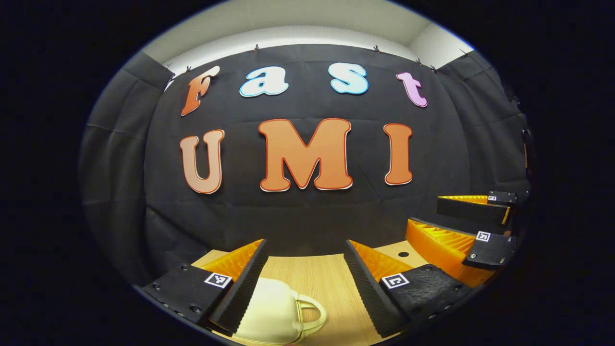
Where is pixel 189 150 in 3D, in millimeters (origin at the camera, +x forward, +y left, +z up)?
(599, 600, 151)

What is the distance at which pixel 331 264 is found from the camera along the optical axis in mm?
613

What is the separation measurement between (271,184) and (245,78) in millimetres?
624

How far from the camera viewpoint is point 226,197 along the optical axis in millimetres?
626

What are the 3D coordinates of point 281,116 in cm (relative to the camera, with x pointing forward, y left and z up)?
(59.9, 11.0, 29.0)

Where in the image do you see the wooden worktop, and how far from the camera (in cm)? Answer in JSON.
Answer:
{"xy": [307, 278], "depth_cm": 50.1}

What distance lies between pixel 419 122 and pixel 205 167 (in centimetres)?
111.5

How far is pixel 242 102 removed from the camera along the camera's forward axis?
1.938 ft

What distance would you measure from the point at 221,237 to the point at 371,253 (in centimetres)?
79.1

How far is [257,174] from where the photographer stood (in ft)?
2.025

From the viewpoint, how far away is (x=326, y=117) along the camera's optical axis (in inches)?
23.81

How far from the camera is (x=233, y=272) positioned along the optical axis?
81mm

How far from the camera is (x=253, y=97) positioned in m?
0.591

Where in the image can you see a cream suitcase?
[269,312]

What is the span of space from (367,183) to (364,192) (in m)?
0.045

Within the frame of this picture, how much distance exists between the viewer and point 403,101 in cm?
60.5
